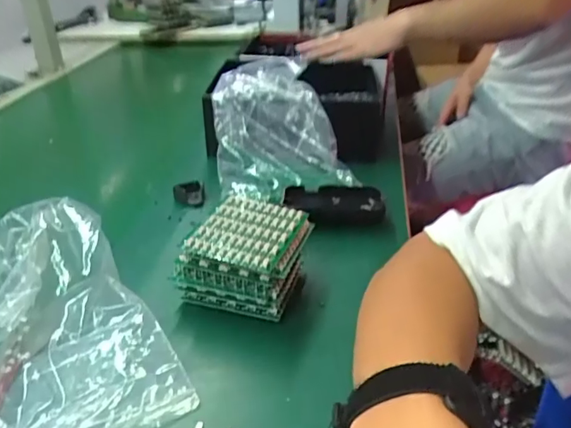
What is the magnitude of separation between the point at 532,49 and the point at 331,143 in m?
0.777

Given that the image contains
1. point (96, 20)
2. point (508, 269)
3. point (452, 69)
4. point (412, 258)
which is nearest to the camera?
point (508, 269)

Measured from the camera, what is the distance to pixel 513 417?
864mm

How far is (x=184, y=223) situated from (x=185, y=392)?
233 mm

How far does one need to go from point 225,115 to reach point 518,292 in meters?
0.449

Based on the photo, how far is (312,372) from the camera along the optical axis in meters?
0.387

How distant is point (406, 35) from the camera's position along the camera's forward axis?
979 mm

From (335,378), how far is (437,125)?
101.3 cm

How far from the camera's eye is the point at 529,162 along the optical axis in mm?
1154

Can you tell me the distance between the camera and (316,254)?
50.2 cm

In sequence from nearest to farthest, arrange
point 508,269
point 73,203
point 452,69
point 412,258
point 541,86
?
point 508,269 < point 412,258 < point 73,203 < point 541,86 < point 452,69

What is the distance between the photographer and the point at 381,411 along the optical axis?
224mm

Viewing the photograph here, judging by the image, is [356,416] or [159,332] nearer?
[356,416]

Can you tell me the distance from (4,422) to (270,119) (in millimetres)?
442

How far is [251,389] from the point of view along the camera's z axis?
0.370 m

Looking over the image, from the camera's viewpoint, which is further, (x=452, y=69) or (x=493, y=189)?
(x=452, y=69)

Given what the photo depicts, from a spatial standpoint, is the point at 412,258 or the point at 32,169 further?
the point at 32,169

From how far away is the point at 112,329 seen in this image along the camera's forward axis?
0.392m

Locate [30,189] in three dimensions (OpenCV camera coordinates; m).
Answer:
(-0.586, -0.056, 1.166)

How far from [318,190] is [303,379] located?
26.0 cm

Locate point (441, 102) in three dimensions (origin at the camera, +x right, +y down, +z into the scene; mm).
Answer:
(411, -293, 1335)

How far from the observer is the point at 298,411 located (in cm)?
35.1

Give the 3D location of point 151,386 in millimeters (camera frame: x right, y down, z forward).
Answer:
(-96, 124, 365)
